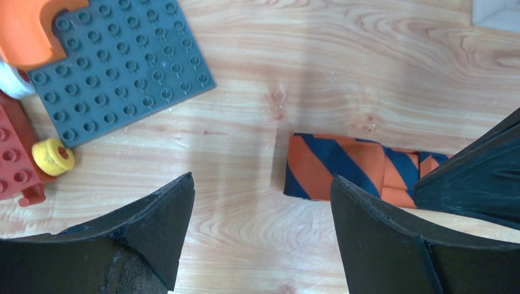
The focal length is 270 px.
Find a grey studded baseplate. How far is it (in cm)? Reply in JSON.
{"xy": [132, 70], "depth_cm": 20.9}
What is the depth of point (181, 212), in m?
0.13
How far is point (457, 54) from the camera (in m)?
0.27
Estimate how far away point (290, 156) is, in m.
0.21
